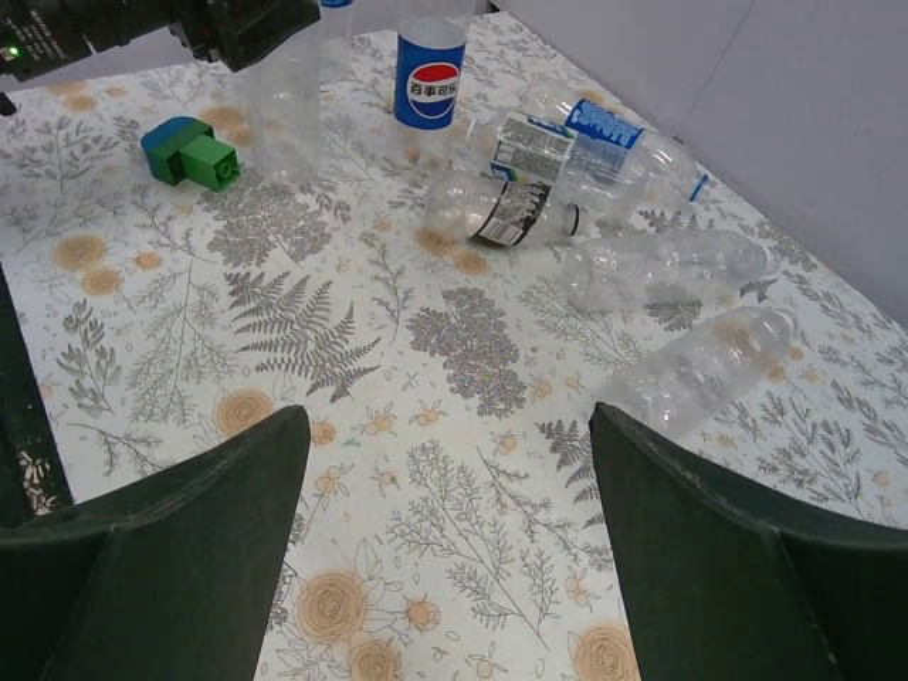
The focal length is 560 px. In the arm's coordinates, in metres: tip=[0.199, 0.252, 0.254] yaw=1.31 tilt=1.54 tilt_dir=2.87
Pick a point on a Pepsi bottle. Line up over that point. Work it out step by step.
Pepsi bottle: pixel (433, 27)
Where the gripper would land: (397, 620)
Error right in the image ≈ -0.007 m, after correcting for the viewing angle (in raw pixels, the point is right of the landing spot)
Error up in the image ≈ 0.401 m
Image right, in the arm's axes = (cos(yaw), sin(yaw)) = (cos(1.31), sin(1.31)) = (0.258, 0.966)
Image up, in the arm's axes = (-sin(yaw), cos(yaw)) = (-0.966, 0.258)
Move = error right × image right + error up × image up = -0.007 × (0.258, 0.966) + 0.401 × (-0.966, 0.258) = (-0.389, 0.097) m
Goal = tip + move = (0.199, 0.252) + (-0.389, 0.097) = (-0.190, 0.349) m
Length of the move = √((-0.389)² + 0.097²) = 0.401 m
Lined up to begin with (within 0.02 m)? 0.401 ≥ 0.02, so no
